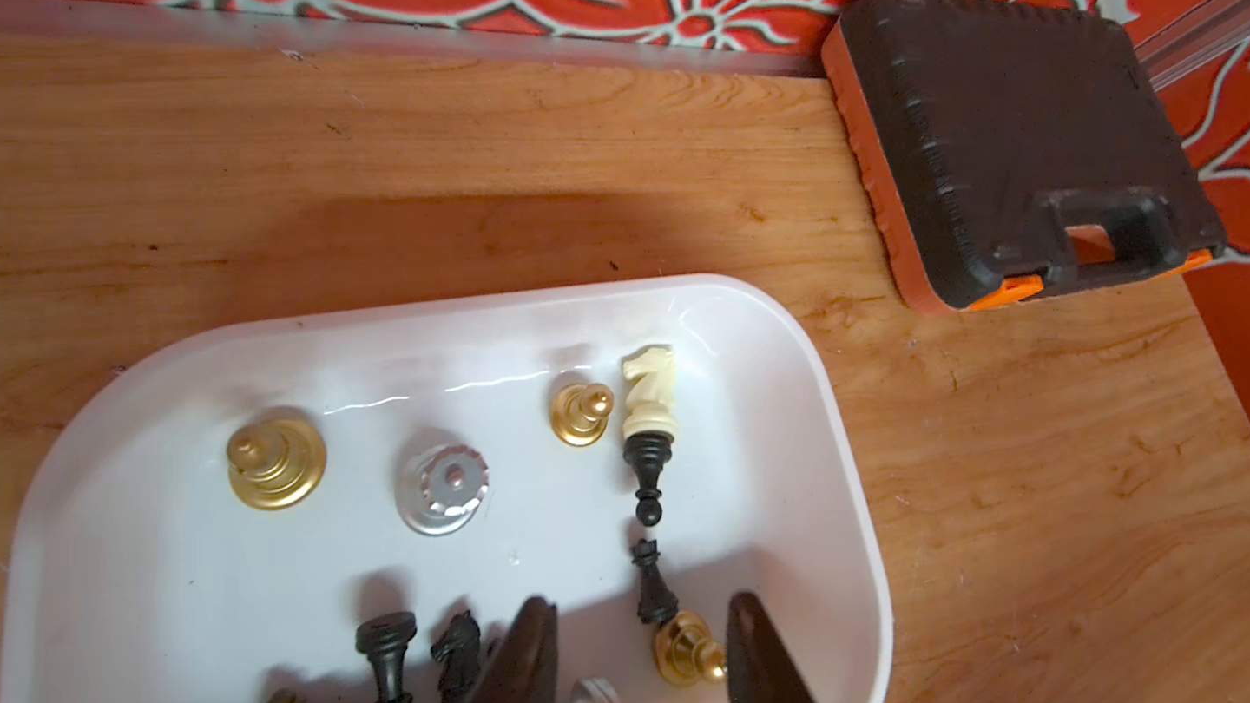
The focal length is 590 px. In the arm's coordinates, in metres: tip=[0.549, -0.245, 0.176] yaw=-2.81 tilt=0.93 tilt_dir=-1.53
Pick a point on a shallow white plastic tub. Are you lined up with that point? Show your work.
Shallow white plastic tub: pixel (180, 603)
Where the gripper would land, going straight down: (496, 585)
Gap right in the picture ~ -0.101 m
Gap up in the picture ~ -0.004 m
Picture right, in the arm's axes = (cos(yaw), sin(yaw)) = (cos(-2.81), sin(-2.81)) = (-0.946, -0.326)
Picture up, in the arm's axes = (-sin(yaw), cos(yaw)) = (0.326, -0.946)
Move = gap right * picture right + gap up * picture up = -0.101 * (-0.946, -0.326) + (-0.004) * (0.326, -0.946) = (0.094, 0.037) m
Goal = tip + move = (0.549, -0.245) + (0.094, 0.037) = (0.643, -0.208) m
Length of the move = sqrt(0.094**2 + 0.037**2) = 0.101 m
Lined up (within 0.02 m)? 0.101 >= 0.02, so no
